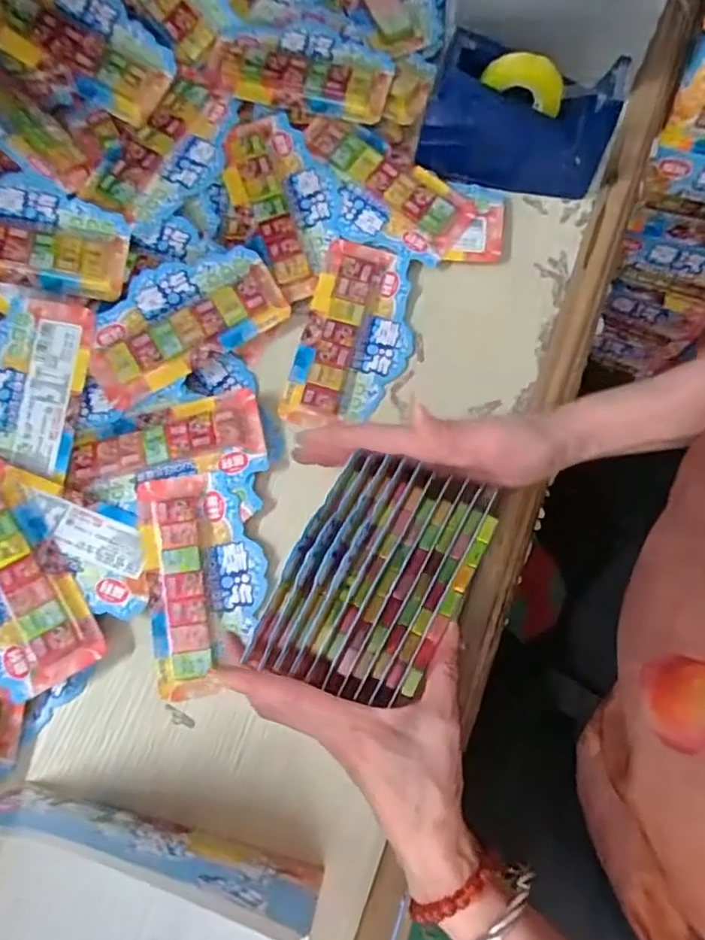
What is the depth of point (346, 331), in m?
0.426
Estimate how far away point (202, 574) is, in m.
0.390
